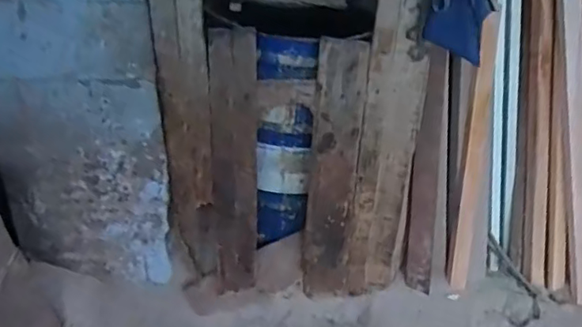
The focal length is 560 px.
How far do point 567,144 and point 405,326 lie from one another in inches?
33.53

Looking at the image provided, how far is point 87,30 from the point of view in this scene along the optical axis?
1.266 metres

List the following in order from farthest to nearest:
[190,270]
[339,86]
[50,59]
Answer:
[190,270] → [339,86] → [50,59]

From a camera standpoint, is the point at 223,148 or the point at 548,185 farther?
the point at 548,185

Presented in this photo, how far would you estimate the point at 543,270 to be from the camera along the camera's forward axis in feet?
6.684

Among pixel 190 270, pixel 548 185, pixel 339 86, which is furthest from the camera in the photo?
pixel 548 185

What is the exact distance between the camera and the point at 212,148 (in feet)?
4.963

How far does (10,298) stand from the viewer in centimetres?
144.6

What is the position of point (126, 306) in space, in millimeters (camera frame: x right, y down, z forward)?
(-538, 469, 1818)

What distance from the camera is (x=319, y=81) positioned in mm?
1441

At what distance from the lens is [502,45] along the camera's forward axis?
1.905m

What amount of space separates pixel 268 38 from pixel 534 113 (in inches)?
43.41

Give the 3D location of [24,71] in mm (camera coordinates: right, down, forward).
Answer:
(-616, -213, 1289)

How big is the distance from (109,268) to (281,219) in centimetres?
57.2

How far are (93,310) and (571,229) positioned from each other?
1.668 m

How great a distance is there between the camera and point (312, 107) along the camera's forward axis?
4.869 feet

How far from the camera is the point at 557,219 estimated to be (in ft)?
6.584

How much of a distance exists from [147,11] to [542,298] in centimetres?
165.7

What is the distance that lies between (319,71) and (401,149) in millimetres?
358

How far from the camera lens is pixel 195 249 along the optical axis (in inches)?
68.30

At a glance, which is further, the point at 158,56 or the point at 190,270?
the point at 190,270

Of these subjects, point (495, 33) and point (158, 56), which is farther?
point (495, 33)

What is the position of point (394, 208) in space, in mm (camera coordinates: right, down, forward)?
(320, 138, 1715)
